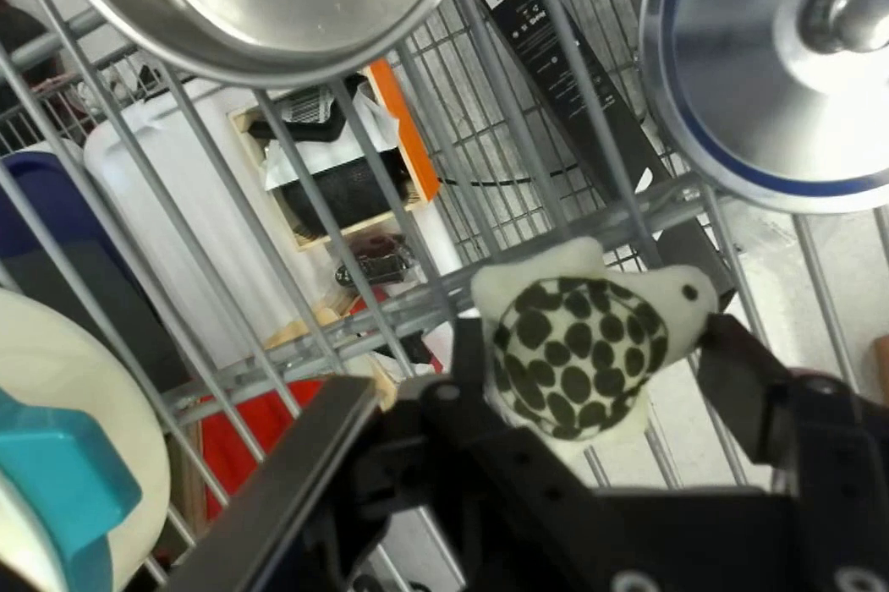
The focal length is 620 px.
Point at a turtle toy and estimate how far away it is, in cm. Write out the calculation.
Location: (588, 326)
Opposite edges: (568, 241), (630, 437)
Apparent size = sqrt((630 - 568)^2 + (437 - 241)^2) = 206 px
Physical size ≈ 5.2 cm
Distance = focal length * physical size / apparent size = 620 * 5.2 / 206 = 15.7 cm
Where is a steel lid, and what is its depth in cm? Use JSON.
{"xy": [832, 87], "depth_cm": 16.3}
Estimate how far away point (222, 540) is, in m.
0.084
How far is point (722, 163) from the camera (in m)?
0.169
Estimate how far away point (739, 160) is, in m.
0.169
